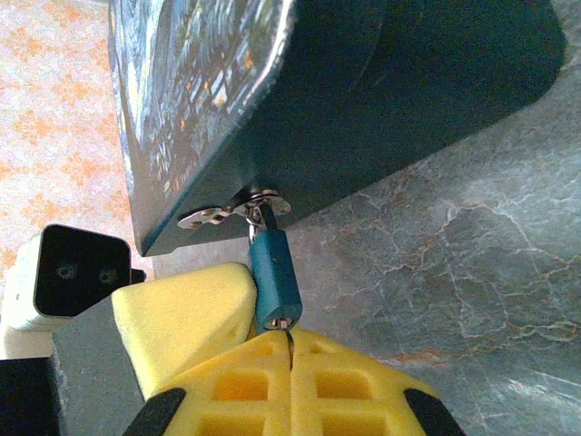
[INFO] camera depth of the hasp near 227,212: 11 cm
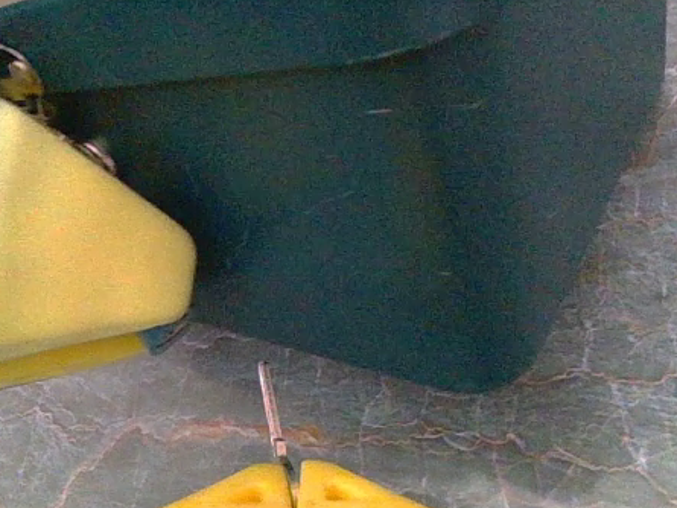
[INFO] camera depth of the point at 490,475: 14 cm
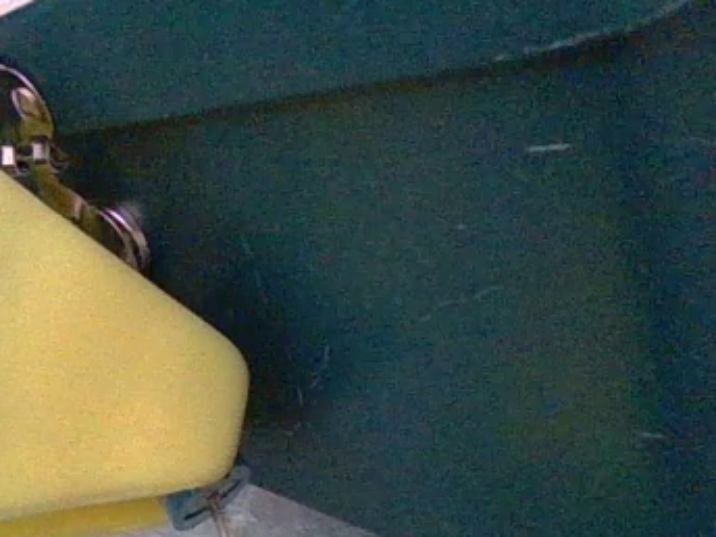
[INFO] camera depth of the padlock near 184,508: 9 cm
